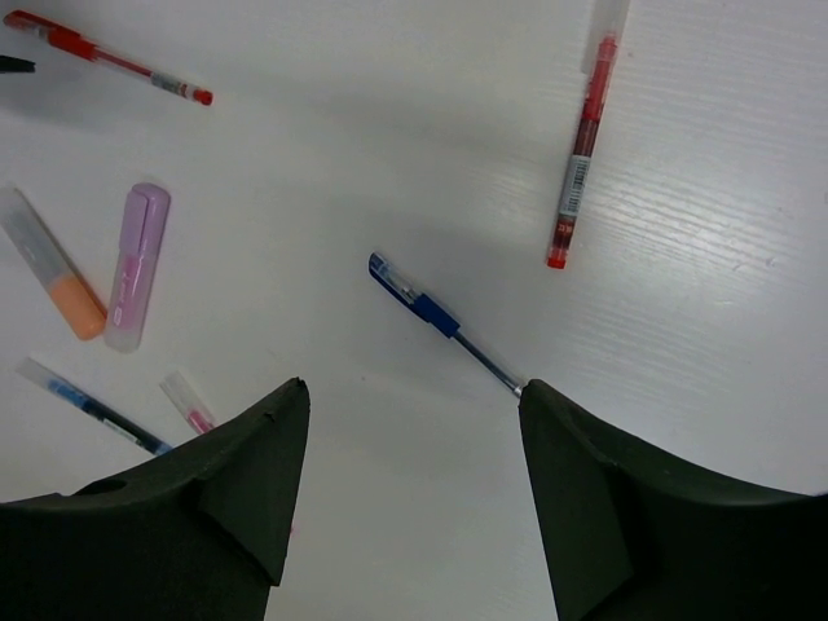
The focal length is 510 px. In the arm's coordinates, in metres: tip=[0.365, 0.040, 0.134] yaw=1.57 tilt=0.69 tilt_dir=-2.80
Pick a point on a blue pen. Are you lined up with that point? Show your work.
Blue pen: pixel (439, 317)
Where the gripper would land, going straight down: (486, 302)
Error right in the picture ≈ -0.026 m
Error up in the picture ≈ -0.008 m
Picture right, in the arm's axes = (cos(yaw), sin(yaw)) = (cos(1.57), sin(1.57)) = (0.001, 1.000)
Picture up, in the arm's axes = (-sin(yaw), cos(yaw)) = (-1.000, 0.001)
Move = error right × picture right + error up × picture up = -0.026 × (0.001, 1.000) + (-0.008) × (-1.000, 0.001) = (0.008, -0.026) m
Goal = tip + move = (0.365, 0.040) + (0.008, -0.026) = (0.373, 0.014) m
Length of the move = √(0.008² + (-0.026)²) = 0.027 m
Lined up (within 0.02 m)? 0.027 ≥ 0.02, so no
